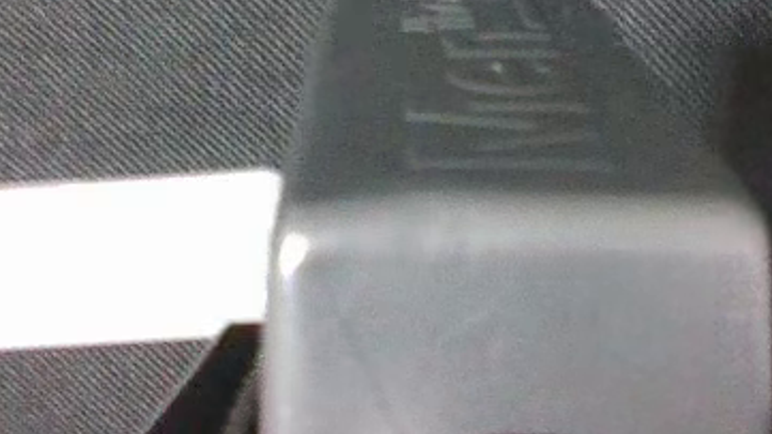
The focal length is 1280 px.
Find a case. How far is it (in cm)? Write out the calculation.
Location: (495, 315)
Endpoints: (270, 273), (768, 273)
Span in pixels = 768 − 270 = 498 px
True span ≈ 3.6 cm
Depth = focal length × true span ÷ span in pixels = 1280 × 3.6 ÷ 498 = 9.3 cm
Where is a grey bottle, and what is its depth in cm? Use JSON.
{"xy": [516, 210], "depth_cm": 9.4}
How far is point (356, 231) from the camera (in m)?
0.092
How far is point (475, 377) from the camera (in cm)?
9.3
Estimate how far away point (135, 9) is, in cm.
29.0
